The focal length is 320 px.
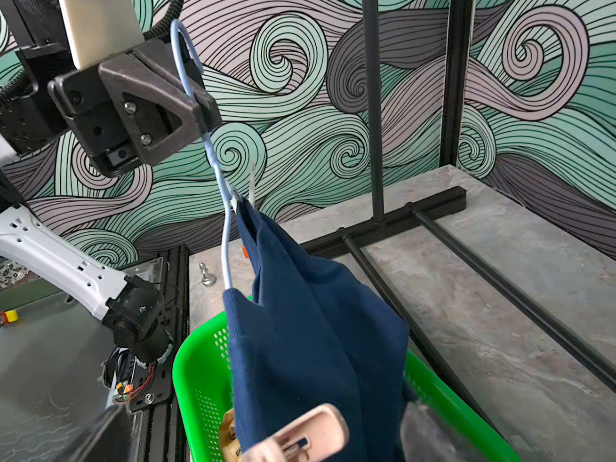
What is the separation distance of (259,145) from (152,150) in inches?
20.88

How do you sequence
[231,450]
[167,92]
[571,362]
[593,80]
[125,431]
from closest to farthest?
[125,431] → [167,92] → [231,450] → [571,362] → [593,80]

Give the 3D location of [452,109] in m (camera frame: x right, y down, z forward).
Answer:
(0.333, -0.269, 0.826)

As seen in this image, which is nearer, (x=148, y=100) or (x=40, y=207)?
(x=148, y=100)

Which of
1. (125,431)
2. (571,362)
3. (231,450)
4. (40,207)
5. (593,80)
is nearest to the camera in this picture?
(125,431)

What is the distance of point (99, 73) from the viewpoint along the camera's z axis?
0.184 m

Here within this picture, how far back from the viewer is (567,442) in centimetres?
40.3

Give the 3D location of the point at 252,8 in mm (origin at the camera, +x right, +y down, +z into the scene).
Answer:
(-107, -387, 593)

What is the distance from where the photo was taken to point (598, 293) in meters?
0.549

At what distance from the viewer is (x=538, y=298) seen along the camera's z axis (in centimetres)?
55.4

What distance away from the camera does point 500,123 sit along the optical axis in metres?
0.741

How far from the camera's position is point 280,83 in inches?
26.56

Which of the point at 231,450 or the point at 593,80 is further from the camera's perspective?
the point at 593,80

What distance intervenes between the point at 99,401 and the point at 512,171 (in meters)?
0.903

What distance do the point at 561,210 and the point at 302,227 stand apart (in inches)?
19.51

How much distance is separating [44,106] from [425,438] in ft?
1.150

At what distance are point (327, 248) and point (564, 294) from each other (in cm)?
37.8

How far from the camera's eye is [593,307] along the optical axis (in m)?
0.531

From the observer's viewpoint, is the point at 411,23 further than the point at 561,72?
Yes

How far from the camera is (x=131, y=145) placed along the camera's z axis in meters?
0.220

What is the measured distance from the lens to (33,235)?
399 millimetres

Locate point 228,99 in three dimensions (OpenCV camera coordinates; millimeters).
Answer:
(-171, -258, 654)

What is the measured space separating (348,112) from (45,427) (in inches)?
32.18
